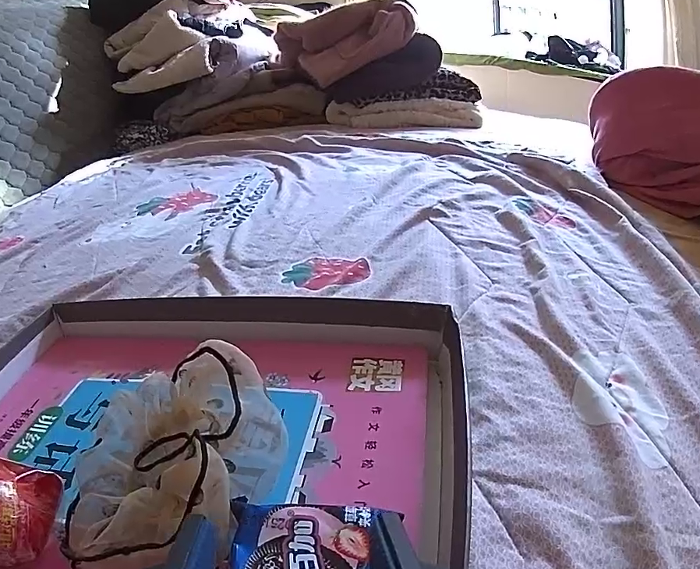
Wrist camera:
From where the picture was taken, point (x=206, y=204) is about 58.0 centimeters away.
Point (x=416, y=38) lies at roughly 109.0 centimeters from the camera.
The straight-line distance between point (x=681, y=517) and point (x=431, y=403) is 14.6 centimeters.
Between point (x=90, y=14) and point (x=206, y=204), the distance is 115.9 centimeters.
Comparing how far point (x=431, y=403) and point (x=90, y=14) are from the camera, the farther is point (x=90, y=14).
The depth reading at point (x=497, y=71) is 250.7 centimeters.
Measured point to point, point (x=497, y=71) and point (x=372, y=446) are 278.7 centimeters apart.
